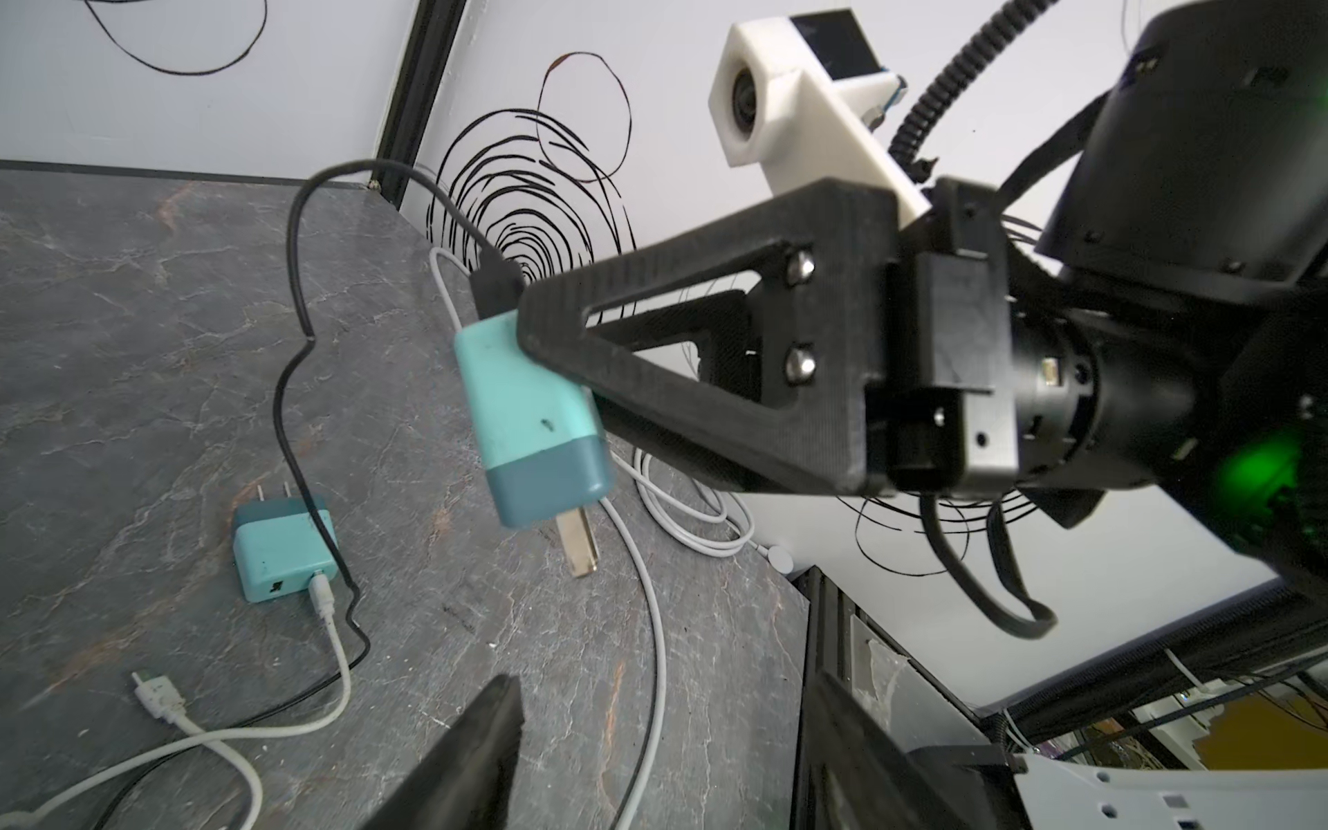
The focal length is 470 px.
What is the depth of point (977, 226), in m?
0.10
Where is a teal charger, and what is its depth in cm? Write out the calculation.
Position in the image: (530, 416)
Endpoints: (502, 313), (562, 512)
Span in the image = √((562 − 502)² + (512 − 313)²) = 208 px
Real span ≈ 4.5 cm
Depth = focal length × real span / span in the image = 470 × 4.5 / 208 = 10.2 cm
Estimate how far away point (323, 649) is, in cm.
25.3
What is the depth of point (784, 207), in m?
0.10
